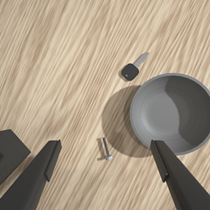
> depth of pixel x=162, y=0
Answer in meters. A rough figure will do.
The depth is 0.19 meters.
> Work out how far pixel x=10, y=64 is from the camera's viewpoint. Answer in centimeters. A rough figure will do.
I'd estimate 21 centimeters.
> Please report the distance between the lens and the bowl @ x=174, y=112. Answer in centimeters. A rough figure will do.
Approximately 18 centimeters.
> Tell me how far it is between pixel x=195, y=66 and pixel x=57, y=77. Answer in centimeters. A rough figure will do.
The distance is about 19 centimeters.
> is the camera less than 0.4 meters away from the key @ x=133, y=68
yes
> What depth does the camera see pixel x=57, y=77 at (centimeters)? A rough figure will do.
I'd say 20 centimeters.
